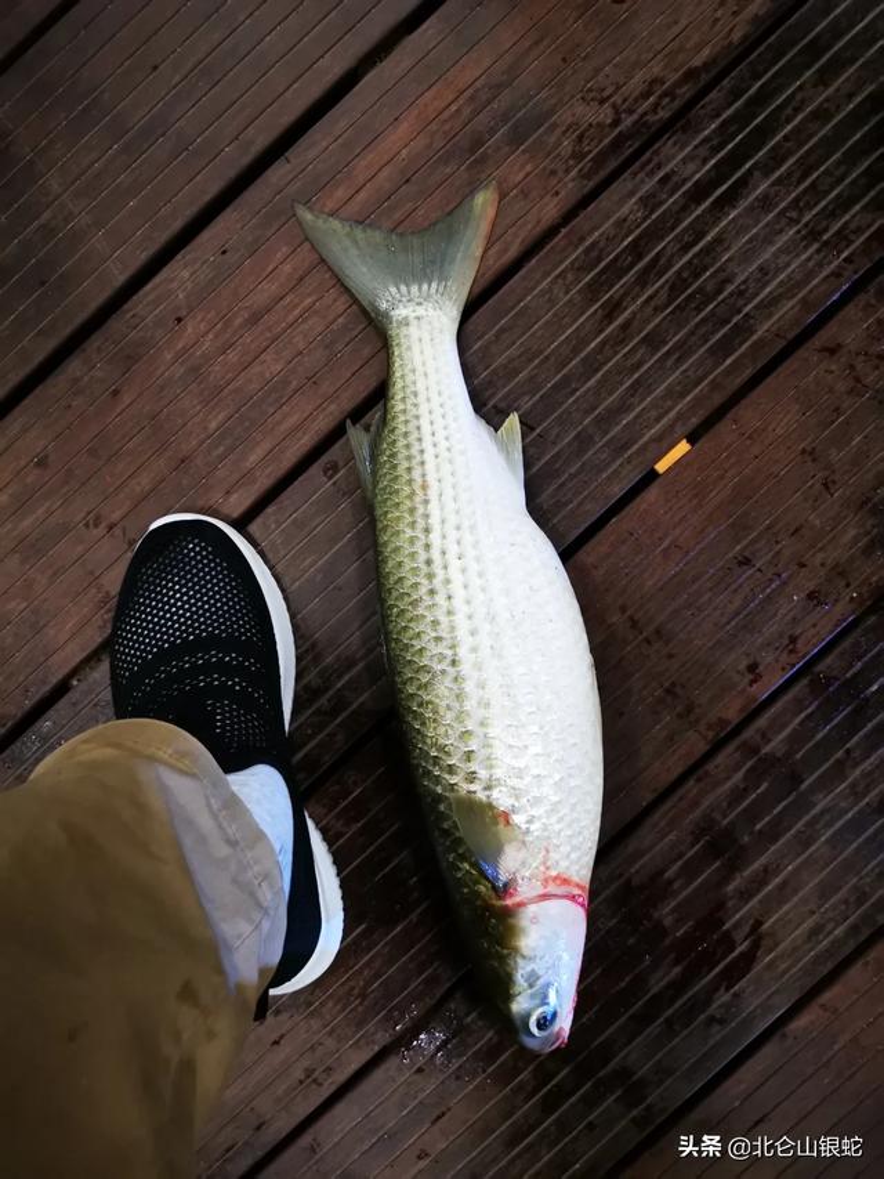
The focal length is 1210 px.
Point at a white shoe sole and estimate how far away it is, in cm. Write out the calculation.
Location: (285, 673)
Endpoints: (227, 524), (330, 964)
Span in the image = √((330 - 227)² + (964 - 524)²) = 452 px
Actual span ≈ 26.5 cm
Distance from the camera = focal length × actual span / span in the image = 1210 × 26.5 / 452 = 70.9 cm
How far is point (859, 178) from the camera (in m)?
0.707
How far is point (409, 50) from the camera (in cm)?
72.9
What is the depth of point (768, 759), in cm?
71.3
